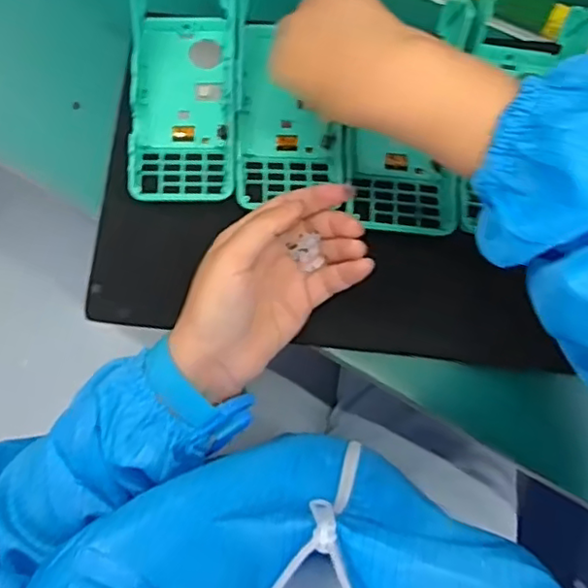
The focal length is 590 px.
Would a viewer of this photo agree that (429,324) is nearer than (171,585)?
No

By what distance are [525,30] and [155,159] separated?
0.319 meters

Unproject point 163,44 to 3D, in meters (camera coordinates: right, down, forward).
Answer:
(-0.103, -0.198, 0.427)

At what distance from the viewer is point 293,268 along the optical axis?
1.290 ft

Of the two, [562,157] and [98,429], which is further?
[98,429]

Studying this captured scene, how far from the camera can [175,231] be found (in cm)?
40.7

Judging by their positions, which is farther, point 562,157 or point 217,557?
point 217,557

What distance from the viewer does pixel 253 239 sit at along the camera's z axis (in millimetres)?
357

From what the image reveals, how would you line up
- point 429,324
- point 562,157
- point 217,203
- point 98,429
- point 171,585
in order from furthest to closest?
1. point 429,324
2. point 217,203
3. point 98,429
4. point 171,585
5. point 562,157

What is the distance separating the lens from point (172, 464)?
1.235 feet

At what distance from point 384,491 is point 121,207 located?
236 mm

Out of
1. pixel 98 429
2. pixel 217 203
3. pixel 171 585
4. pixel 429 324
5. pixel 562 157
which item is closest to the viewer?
pixel 562 157

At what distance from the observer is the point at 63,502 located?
0.383m

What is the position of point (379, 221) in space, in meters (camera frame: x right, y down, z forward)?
(0.058, -0.056, 0.433)

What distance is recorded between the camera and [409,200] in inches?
17.14

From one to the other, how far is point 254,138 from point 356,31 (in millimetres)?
135

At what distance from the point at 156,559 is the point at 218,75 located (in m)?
0.311

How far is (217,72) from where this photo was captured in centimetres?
42.7

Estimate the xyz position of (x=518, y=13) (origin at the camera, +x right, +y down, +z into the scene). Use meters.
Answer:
(0.179, -0.228, 0.468)

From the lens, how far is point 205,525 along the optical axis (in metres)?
0.325

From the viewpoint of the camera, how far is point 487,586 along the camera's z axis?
0.314 metres

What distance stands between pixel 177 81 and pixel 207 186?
8.9 cm
